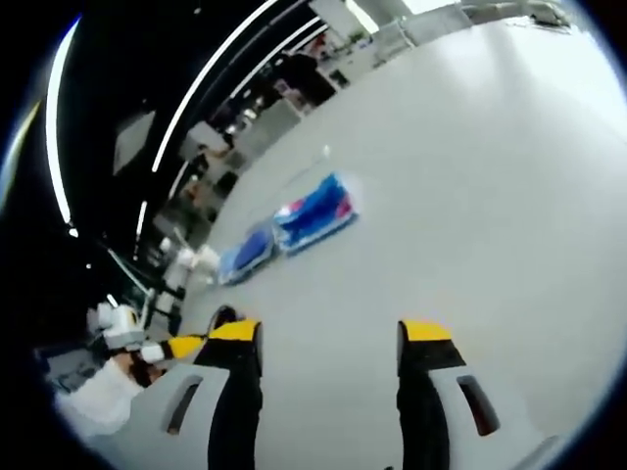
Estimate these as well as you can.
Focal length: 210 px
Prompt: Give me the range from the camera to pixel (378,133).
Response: 13 in

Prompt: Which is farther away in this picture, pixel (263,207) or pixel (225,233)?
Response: pixel (225,233)

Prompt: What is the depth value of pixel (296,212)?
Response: 14 in

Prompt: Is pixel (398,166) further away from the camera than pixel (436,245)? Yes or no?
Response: yes

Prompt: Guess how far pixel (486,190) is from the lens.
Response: 6 in

